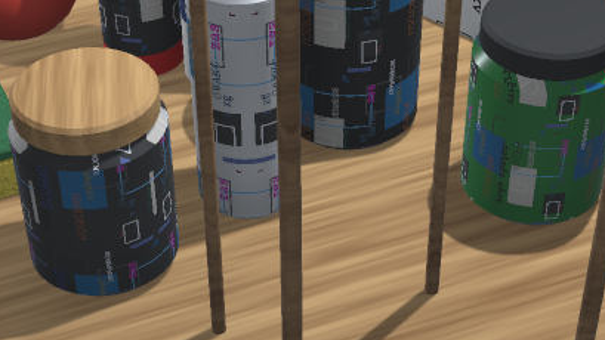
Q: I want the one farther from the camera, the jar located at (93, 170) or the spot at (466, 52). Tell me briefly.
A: That would be the spot at (466, 52).
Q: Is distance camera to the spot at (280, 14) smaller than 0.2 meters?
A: no
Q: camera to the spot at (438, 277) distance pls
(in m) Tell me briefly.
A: I'd estimate 0.640 meters.
